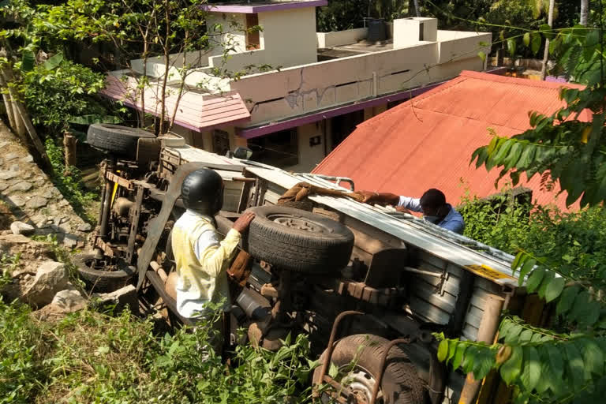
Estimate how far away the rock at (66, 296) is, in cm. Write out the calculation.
Edges: (52, 310), (80, 291)
Real size: about 30.4 cm
Apparent size = sqrt((80 - 52)^2 + (310 - 291)^2) = 34 px
Focal length: about 570 px
Distance = focal length * real size / apparent size = 570 * 30.4 / 34 = 509.6 cm
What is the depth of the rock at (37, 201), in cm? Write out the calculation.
Edges: (26, 205), (47, 199)
Real size: about 34.2 cm
Apparent size = sqrt((47 - 26)^2 + (205 - 199)^2) = 22 px
Distance = focal length * real size / apparent size = 570 * 34.2 / 22 = 886.1 cm
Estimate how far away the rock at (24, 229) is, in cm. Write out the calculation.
Edges: (9, 226), (35, 230)
Real size: about 34.2 cm
Apparent size = sqrt((35 - 9)^2 + (230 - 226)^2) = 26 px
Distance = focal length * real size / apparent size = 570 * 34.2 / 26 = 749.8 cm
